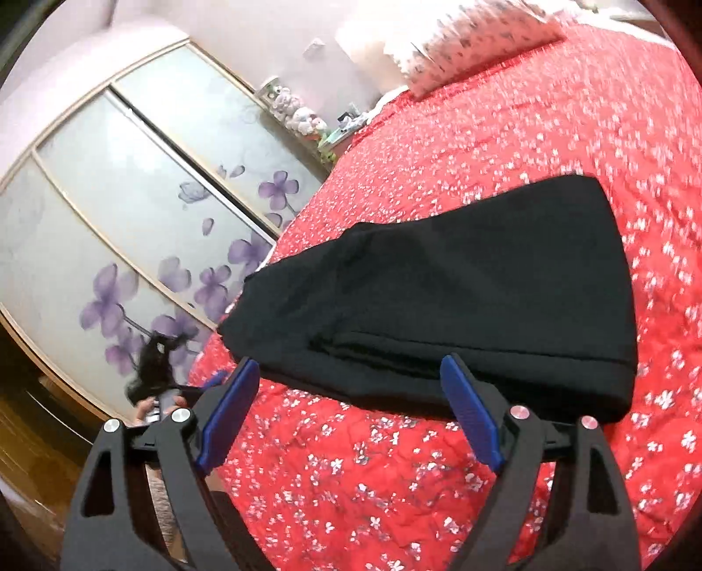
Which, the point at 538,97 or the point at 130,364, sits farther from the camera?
the point at 130,364

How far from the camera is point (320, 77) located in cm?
159.2

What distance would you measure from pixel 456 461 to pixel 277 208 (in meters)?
2.002

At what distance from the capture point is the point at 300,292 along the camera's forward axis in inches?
17.79

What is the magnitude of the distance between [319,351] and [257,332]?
19.3 cm

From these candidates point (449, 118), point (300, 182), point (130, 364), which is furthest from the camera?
point (300, 182)

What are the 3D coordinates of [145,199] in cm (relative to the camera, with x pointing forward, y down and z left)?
(126.7, -54.3, 128.4)

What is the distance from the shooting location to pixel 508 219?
0.226 meters

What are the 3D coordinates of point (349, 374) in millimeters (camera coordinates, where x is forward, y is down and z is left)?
(238, 80, 1)

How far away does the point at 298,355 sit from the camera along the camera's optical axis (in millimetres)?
312

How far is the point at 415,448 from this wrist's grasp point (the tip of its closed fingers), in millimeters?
85

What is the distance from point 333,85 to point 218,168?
104.7 cm

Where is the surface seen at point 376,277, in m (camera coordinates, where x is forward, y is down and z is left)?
(0.337, -0.012, -0.032)

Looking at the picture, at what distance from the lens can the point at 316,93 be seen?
1716 millimetres

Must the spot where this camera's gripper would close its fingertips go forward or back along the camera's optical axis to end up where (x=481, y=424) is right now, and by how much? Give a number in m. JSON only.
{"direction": "back", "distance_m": 0.056}

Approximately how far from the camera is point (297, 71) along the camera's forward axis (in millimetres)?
1581

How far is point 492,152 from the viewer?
1.127 feet

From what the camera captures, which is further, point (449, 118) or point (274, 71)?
point (274, 71)

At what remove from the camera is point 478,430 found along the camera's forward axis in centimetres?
7.6

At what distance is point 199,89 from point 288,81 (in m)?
0.736

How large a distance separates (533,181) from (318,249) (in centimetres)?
36.8

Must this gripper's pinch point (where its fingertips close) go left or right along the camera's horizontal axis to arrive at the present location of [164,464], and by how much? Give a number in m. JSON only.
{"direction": "left", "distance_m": 0.051}

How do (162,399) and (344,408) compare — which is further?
(162,399)

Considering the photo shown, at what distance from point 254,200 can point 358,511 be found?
6.402 ft

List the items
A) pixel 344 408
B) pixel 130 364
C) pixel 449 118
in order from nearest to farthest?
pixel 344 408 < pixel 449 118 < pixel 130 364

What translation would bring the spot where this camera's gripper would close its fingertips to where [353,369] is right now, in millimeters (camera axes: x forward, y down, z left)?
(112, 39, -1)

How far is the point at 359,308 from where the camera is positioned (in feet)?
1.014
